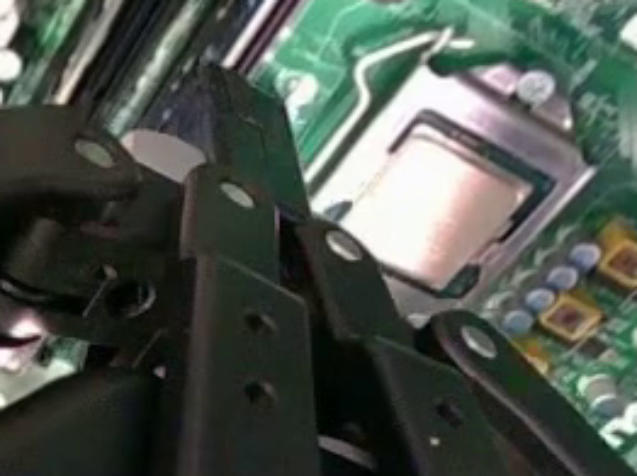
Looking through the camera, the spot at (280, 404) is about 8.7 centimeters away.
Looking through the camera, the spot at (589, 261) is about 22.5 centimeters away.
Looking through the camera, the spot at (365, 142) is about 20.6 centimeters away.
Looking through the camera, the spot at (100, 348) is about 11.4 centimeters away.
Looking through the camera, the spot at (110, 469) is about 7.8 centimeters away.
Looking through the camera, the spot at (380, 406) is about 10.0 centimeters away.
